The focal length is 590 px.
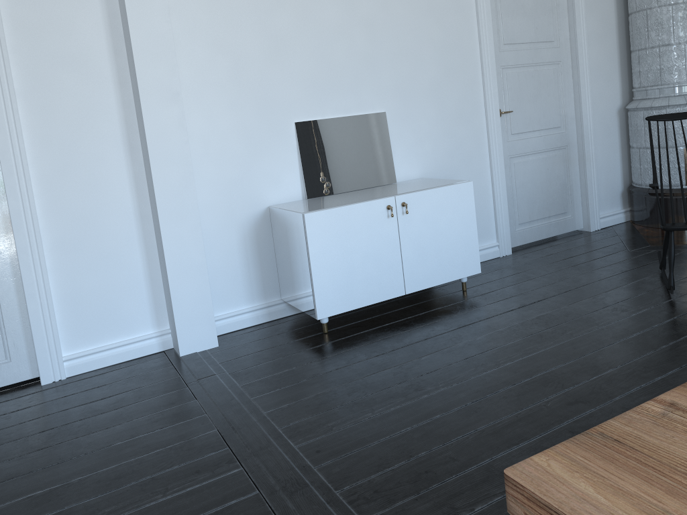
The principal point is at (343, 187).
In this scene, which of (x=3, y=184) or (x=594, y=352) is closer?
(x=594, y=352)

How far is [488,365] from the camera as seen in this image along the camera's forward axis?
2.78 meters

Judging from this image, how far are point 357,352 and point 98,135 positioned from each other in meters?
1.85

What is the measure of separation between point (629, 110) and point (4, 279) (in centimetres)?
489

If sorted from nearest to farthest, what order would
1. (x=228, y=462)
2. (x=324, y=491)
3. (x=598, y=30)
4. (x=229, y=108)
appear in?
(x=324, y=491), (x=228, y=462), (x=229, y=108), (x=598, y=30)

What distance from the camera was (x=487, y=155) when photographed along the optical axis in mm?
4590

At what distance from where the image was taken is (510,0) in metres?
4.70

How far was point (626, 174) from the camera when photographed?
5.36m

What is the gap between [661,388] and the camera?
7.83ft

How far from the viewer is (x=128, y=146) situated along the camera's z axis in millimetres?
3350

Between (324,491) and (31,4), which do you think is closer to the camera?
(324,491)

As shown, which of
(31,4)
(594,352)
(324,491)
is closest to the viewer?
(324,491)

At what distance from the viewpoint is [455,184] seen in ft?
12.3

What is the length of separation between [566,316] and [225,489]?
2074mm

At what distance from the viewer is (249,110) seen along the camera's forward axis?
367 cm

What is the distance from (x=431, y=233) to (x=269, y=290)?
110 centimetres

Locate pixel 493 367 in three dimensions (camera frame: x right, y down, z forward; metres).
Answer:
(0.70, 0.84, 2.75)

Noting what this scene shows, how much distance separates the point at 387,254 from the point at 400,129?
1064mm

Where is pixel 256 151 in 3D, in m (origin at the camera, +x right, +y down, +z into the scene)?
(-0.55, -0.23, 3.71)

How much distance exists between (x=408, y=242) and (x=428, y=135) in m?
1.04

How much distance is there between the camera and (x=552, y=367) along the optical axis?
8.81 ft

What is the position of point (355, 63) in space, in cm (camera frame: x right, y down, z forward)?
(8, -84, 401)

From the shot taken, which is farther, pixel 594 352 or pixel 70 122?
pixel 70 122
